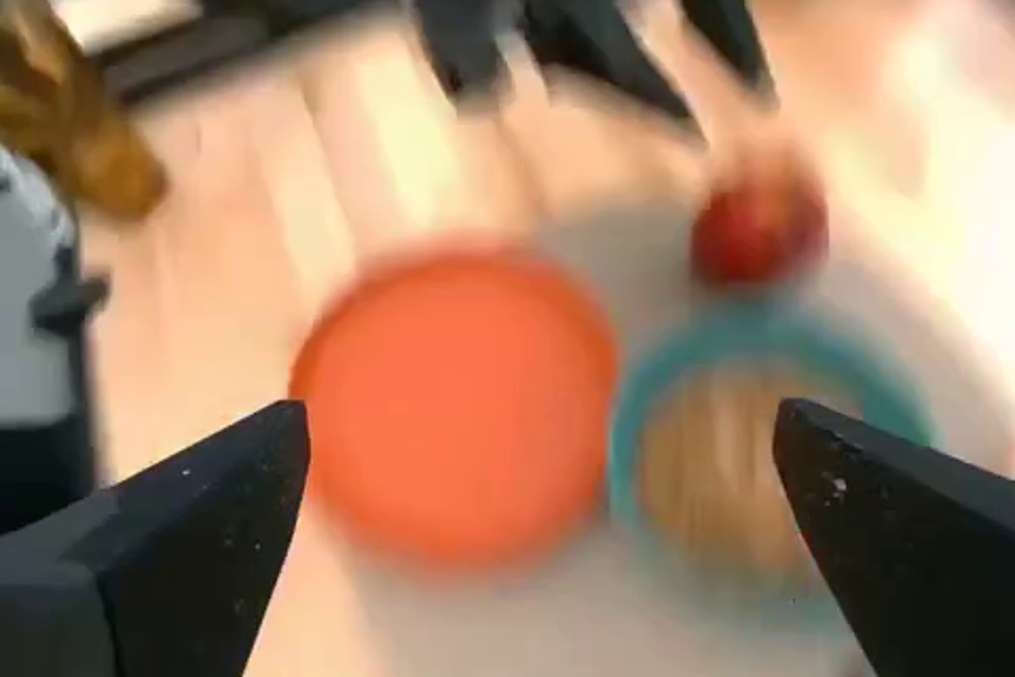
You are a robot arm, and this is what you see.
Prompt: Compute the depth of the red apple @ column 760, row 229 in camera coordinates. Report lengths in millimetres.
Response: 361

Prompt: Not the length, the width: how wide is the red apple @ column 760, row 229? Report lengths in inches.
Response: 2.7

